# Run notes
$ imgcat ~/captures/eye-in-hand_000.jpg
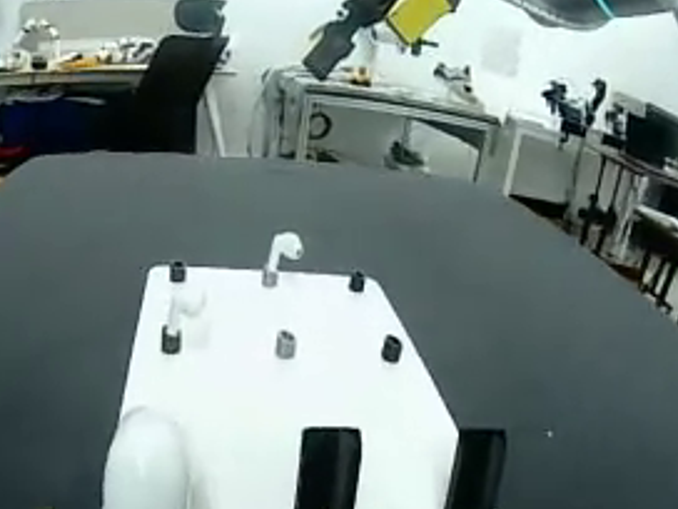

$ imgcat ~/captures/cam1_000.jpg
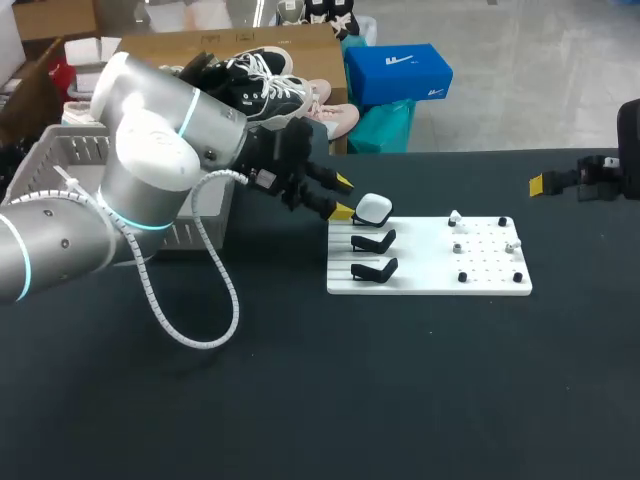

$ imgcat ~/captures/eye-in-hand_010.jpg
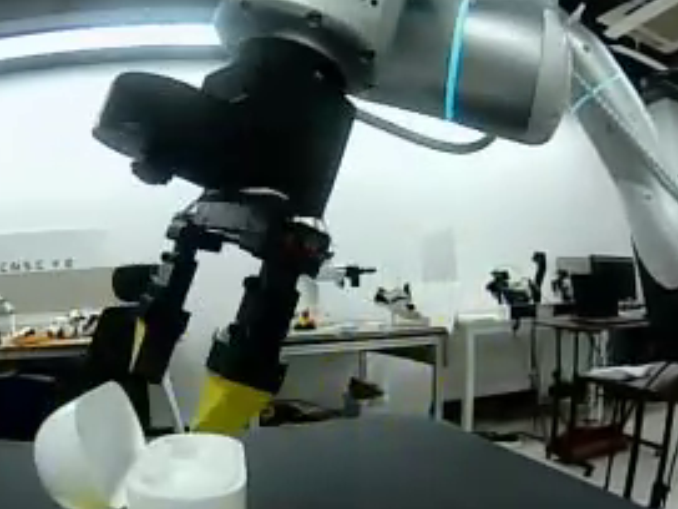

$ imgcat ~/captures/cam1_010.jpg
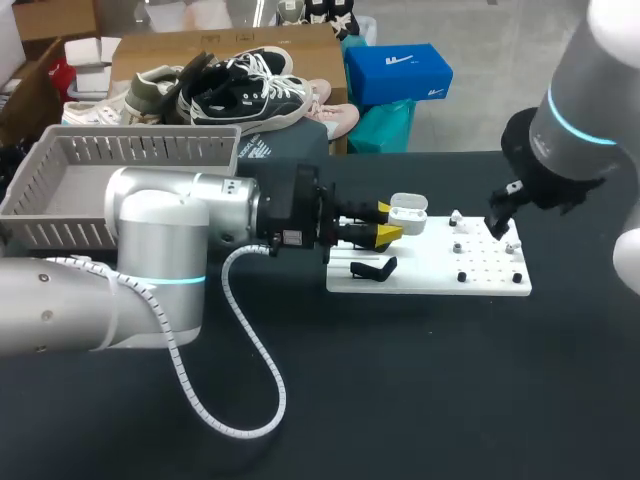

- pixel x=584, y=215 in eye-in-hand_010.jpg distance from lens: 4.050 meters
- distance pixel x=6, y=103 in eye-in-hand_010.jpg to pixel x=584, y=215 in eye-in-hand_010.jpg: 4.340 meters
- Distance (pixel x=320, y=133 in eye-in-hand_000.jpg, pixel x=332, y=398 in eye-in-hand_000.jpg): 2.715 meters
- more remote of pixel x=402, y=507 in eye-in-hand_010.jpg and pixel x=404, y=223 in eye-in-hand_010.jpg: Pixel x=404, y=223 in eye-in-hand_010.jpg
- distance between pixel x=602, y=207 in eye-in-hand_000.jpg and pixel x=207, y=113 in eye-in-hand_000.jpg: 2.624 meters
